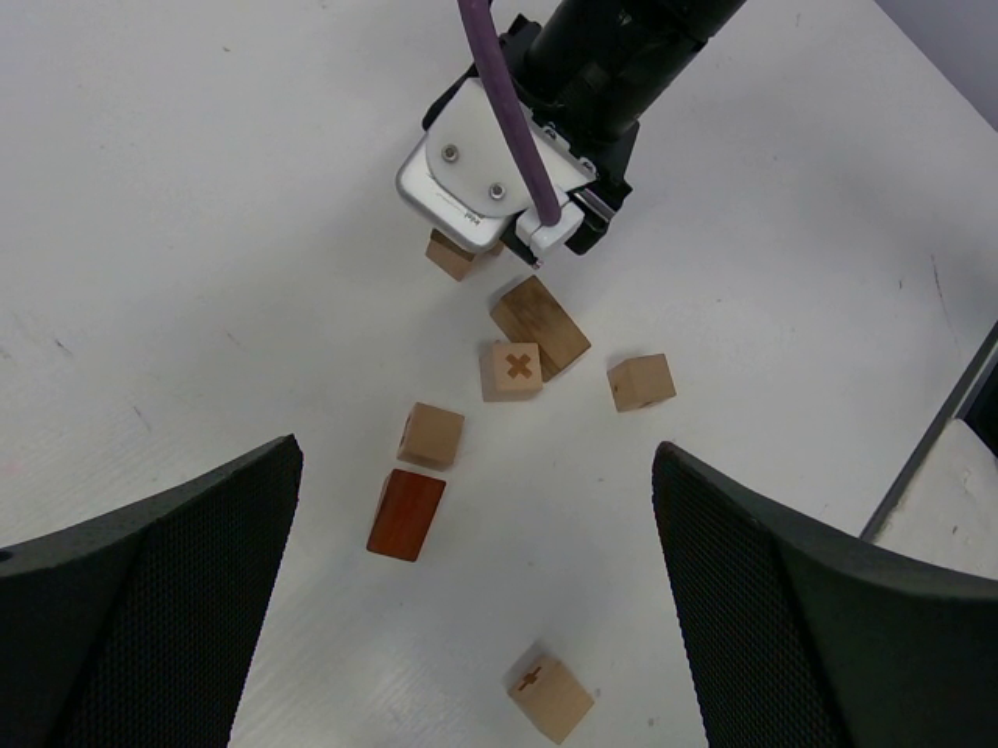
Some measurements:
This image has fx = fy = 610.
Input: Which way does the tan cube near (640,381) slide in the picture if it's pulled toward the dark brown block near (410,497), right or left?
Output: left
Input: Pick the item nearer the photo's left edge: the tan cube near (640,381) or the dark brown block near (410,497)?
Output: the dark brown block
